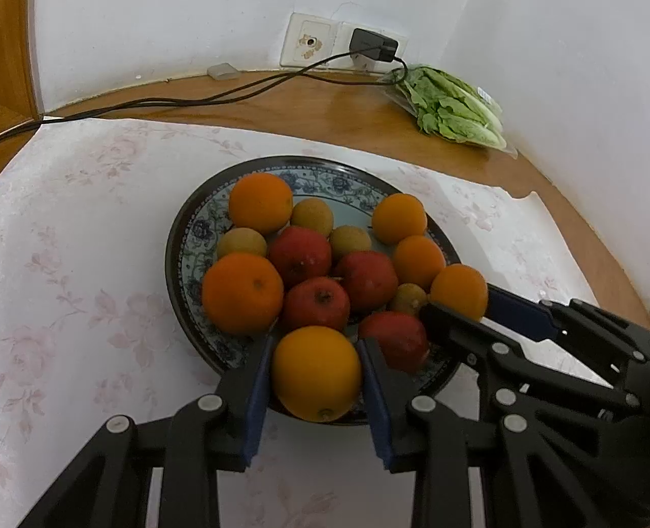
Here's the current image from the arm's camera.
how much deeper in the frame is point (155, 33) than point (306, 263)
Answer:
By about 3.9 in.
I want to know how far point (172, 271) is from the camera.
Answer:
I'd estimate 5.1 in.
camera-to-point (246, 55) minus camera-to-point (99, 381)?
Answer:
Approximately 9.4 in.
